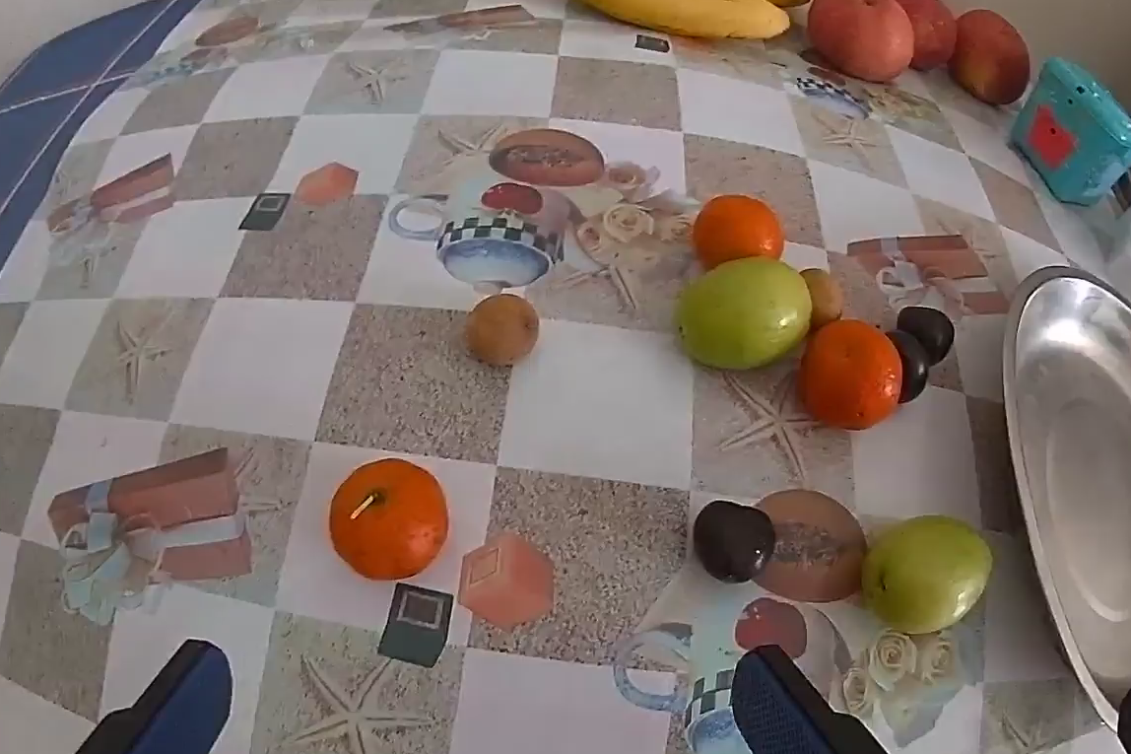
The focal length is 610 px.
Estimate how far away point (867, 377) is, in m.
0.171
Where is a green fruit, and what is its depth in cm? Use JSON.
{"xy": [742, 313], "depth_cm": 18.1}
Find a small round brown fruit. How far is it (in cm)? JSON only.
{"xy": [501, 326], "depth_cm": 20.0}
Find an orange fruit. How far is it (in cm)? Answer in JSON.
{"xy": [851, 372], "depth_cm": 17.3}
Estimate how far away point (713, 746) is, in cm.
16.3
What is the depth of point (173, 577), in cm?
19.7
